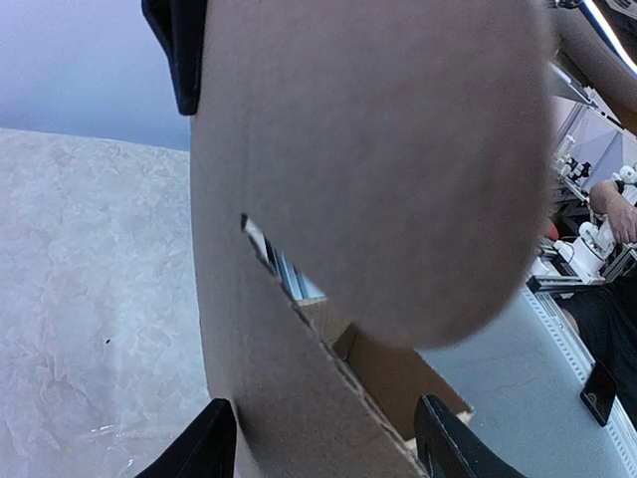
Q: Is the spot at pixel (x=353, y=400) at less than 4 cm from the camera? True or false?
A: false
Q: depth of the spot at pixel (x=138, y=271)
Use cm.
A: 31.9 cm or so.
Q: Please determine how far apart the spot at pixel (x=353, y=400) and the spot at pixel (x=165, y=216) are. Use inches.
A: It's about 15.3 in.
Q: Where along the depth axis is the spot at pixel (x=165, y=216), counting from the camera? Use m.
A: Depth: 0.393 m.
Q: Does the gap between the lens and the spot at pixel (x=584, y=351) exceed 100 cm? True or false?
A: false
